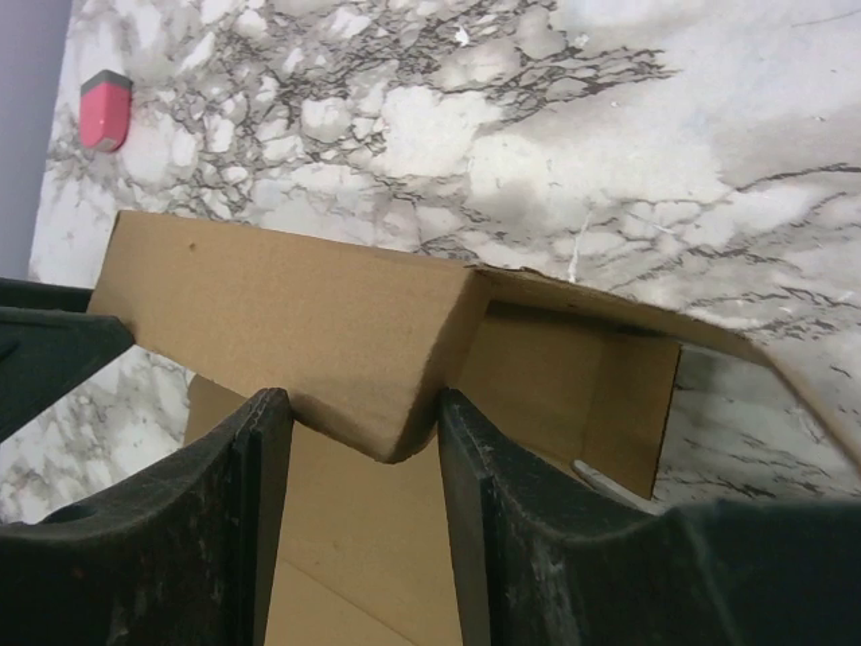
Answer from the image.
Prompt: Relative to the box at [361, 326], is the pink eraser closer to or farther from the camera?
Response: farther

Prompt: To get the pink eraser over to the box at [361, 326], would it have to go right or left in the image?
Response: right

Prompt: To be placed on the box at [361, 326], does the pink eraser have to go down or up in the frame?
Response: down

